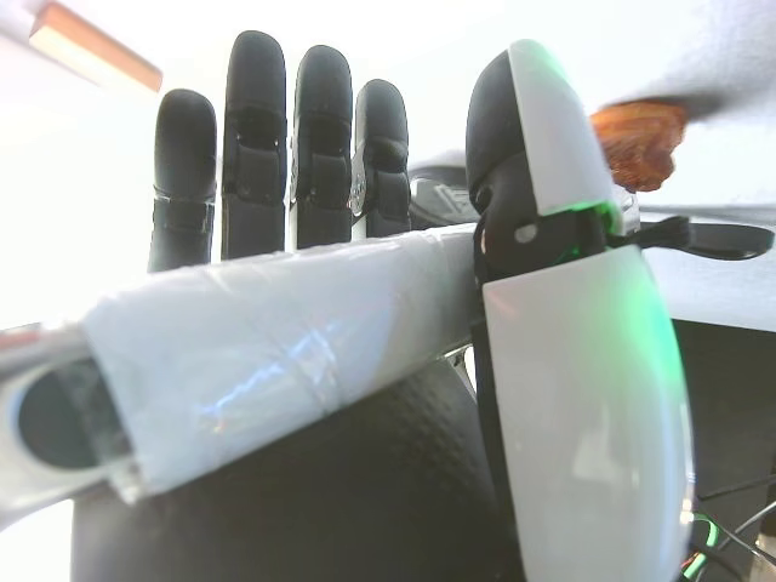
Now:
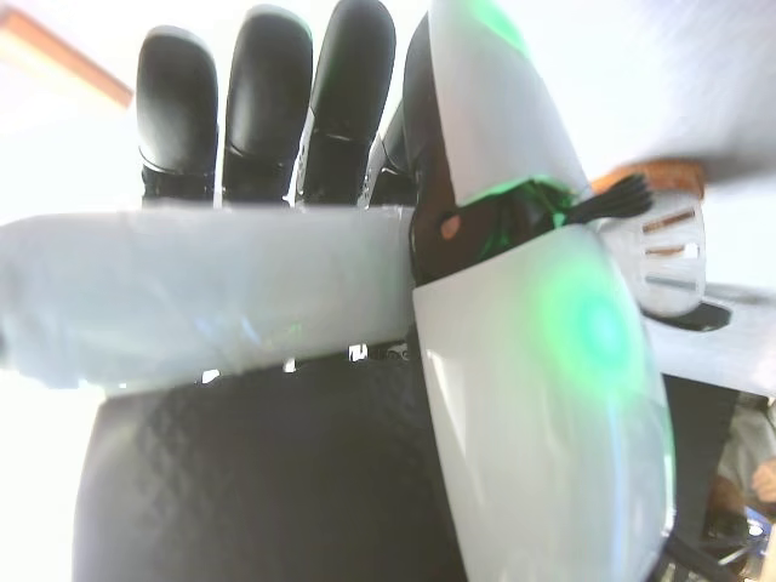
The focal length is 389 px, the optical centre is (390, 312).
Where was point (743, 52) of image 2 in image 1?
out of view
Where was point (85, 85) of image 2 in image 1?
[118, 75]
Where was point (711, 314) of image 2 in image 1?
[752, 238]
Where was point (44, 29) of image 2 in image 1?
[78, 26]
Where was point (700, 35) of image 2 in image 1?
out of view
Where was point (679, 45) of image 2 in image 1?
out of view
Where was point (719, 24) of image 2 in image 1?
out of view
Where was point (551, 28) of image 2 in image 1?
out of view
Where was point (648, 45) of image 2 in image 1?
out of view
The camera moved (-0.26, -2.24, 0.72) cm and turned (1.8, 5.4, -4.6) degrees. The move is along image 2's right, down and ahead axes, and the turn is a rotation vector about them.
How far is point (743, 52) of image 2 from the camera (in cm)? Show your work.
Same point in image 1: out of view, so can't triangulate
Depth ≈ 9.6 cm
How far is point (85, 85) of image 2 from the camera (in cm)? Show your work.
Same point in image 1: (118, 75)
Lens distortion: too large to triangulate
Depth ≈ 19.5 cm
